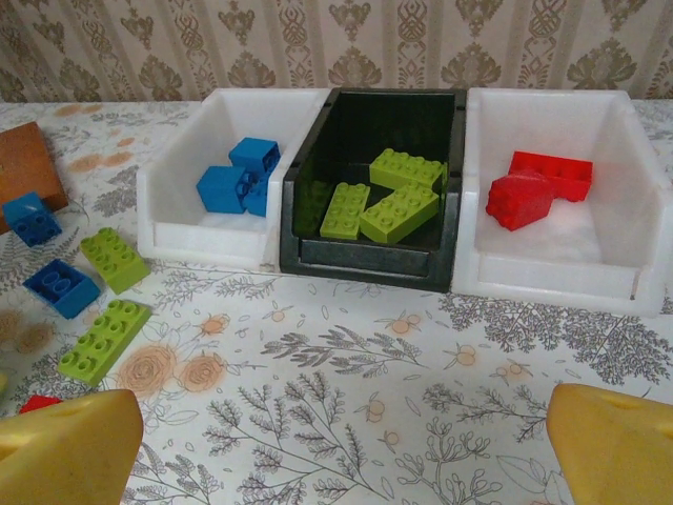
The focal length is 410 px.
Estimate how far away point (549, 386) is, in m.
0.25
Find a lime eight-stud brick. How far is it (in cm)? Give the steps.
Position in the image: (122, 268)
Endpoints: (98, 271), (129, 246)
Span in the image = √((129 − 98)² + (271 − 246)²) = 40 px
Actual span ≈ 3.1 cm
Depth = focal length × actual span ÷ span in the image = 410 × 3.1 ÷ 40 = 31.8 cm
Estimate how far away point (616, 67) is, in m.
0.45
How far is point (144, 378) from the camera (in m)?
0.28
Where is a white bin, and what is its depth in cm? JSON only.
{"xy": [596, 255], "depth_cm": 30.7}
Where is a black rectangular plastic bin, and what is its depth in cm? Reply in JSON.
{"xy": [359, 123], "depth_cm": 38.6}
